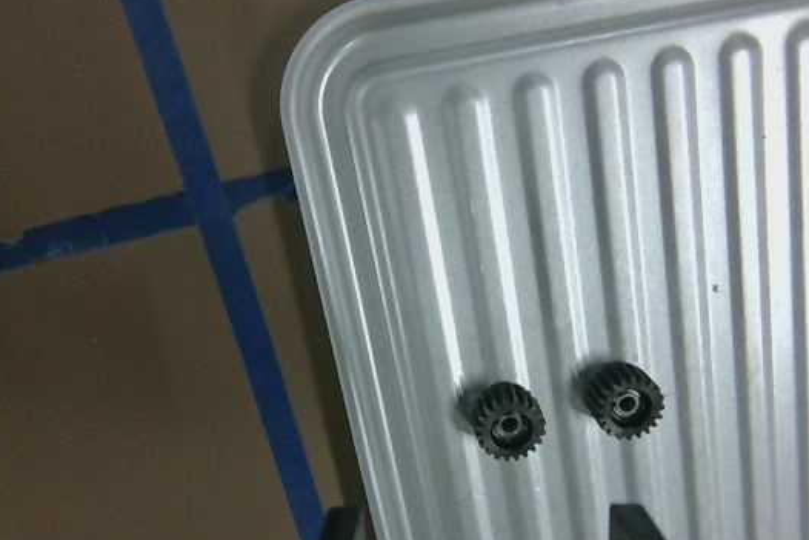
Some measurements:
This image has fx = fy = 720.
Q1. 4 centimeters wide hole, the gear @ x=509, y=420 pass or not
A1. yes

